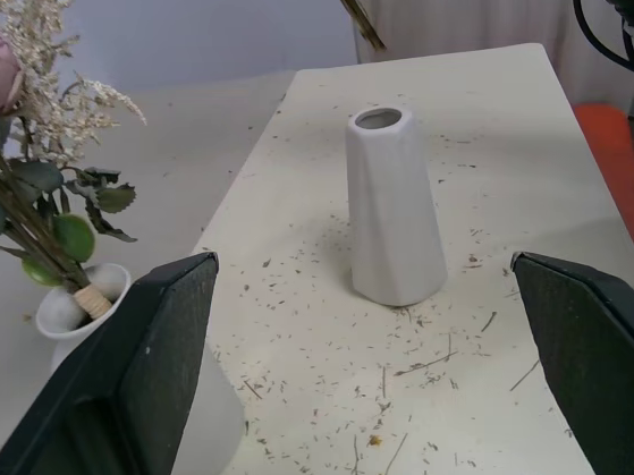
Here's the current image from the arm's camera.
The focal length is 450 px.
Between the point at (306, 401) and the point at (373, 95), the one closer to the camera is the point at (306, 401).
Measured from the camera, the point at (602, 305) is 2.8 inches away.
A straight line from the point at (602, 305) to the point at (234, 365) would be 11.6 inches long.
The depth of the point at (518, 196) is 16.2 inches.
A string stretched from the point at (620, 455) to the point at (141, 355) would measure 2.9 inches.
The distance between the lens and the point at (141, 355) is 2.6 inches.
A string stretched from the point at (373, 95) to the point at (518, 196) would measure 12.2 inches.
Looking at the point at (234, 365) and the point at (620, 455), the camera sits closer to the point at (620, 455).
